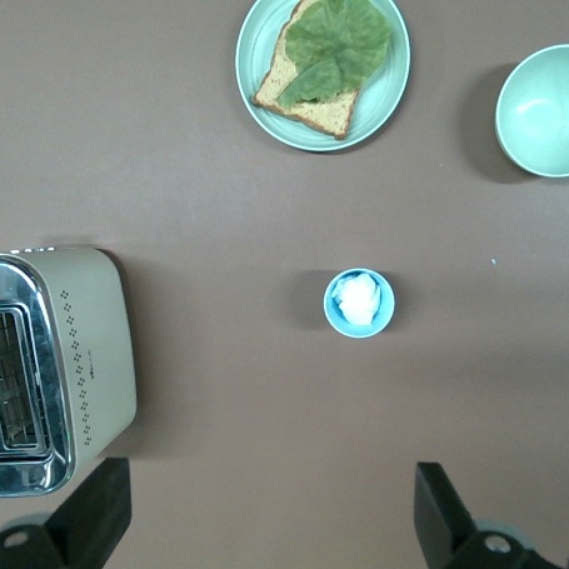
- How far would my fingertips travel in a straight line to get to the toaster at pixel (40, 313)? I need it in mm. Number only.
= 390
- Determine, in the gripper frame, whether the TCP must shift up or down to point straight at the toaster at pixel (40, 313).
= up
